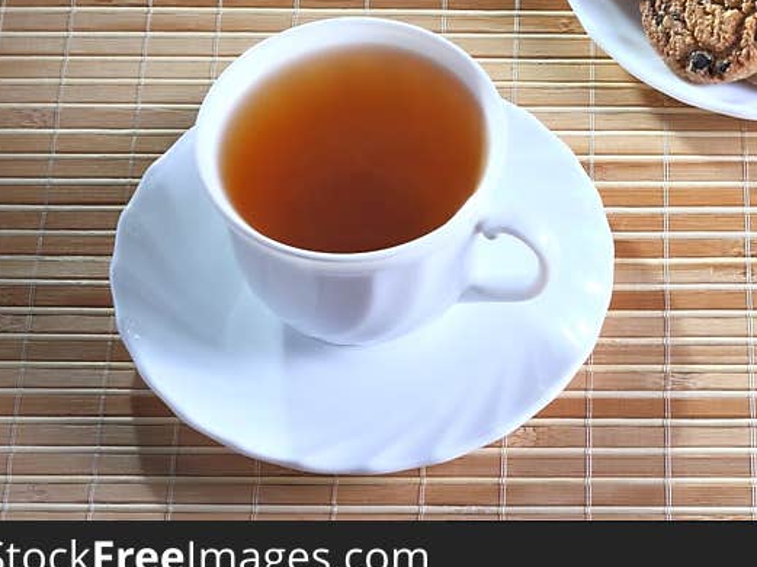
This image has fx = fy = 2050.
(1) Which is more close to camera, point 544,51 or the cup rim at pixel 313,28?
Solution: The cup rim at pixel 313,28, by the look of it.
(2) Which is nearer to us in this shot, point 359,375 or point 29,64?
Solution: Point 359,375 is closest.
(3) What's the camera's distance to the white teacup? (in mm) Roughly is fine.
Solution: 558 mm from the camera.
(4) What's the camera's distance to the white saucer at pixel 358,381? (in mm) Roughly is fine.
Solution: Roughly 595 mm from the viewpoint.
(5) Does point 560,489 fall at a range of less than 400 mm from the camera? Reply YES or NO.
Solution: NO.
